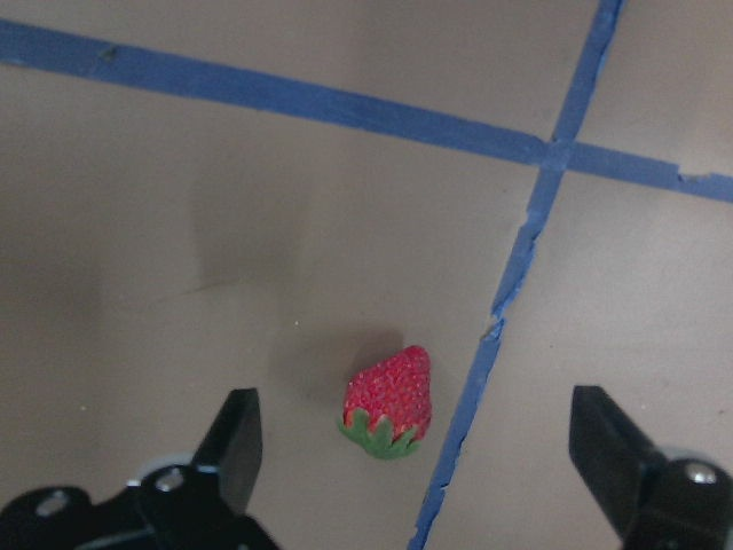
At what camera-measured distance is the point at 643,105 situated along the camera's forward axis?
0.185m

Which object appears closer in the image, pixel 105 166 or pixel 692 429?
pixel 105 166

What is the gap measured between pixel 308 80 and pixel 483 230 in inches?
3.07

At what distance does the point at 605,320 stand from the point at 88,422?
197mm

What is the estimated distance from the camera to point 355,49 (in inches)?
5.90

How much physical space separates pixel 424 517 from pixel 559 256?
13.1 cm

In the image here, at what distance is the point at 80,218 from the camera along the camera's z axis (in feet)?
0.482

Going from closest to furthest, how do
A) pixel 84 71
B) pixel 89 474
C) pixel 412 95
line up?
1. pixel 84 71
2. pixel 412 95
3. pixel 89 474

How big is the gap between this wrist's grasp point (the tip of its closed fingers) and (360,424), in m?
0.025

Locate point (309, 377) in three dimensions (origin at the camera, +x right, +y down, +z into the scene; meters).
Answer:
(-0.023, 0.037, 0.191)

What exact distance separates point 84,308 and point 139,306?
1.5 cm

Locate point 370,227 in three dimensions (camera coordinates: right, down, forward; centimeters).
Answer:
(-0.2, -1.5, 17.4)

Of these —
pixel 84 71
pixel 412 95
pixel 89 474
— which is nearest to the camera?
pixel 84 71

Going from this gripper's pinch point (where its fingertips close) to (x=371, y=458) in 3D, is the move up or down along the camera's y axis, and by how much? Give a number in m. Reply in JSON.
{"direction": "down", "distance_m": 0.036}

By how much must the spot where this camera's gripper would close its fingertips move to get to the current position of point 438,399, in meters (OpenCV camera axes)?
(0.013, 0.011, 0.055)

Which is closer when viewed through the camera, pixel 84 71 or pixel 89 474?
pixel 84 71

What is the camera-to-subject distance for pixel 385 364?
0.183 m

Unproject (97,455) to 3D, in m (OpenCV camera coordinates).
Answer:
(-0.093, 0.061, 0.178)

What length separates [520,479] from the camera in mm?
250

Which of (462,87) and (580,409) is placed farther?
(462,87)

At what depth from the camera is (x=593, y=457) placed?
0.423ft

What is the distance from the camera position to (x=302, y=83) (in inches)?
5.88

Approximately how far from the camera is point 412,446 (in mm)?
178

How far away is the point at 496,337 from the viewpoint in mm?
209

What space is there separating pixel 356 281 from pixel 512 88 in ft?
0.259

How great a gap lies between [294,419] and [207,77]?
12.0 cm

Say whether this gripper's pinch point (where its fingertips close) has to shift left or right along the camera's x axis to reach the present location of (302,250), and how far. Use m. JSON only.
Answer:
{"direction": "left", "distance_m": 0.034}
